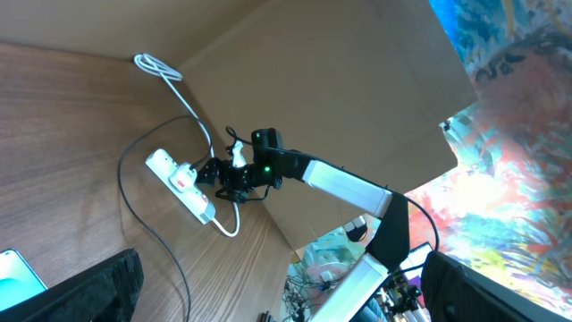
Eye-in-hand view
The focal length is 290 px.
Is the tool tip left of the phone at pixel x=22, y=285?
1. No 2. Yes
1
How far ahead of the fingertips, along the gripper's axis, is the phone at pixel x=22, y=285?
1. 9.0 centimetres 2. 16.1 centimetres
2
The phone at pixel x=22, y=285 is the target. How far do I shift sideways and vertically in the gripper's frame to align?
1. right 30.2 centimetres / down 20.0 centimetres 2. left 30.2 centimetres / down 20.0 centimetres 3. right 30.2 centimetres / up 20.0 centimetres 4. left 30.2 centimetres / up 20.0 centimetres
2
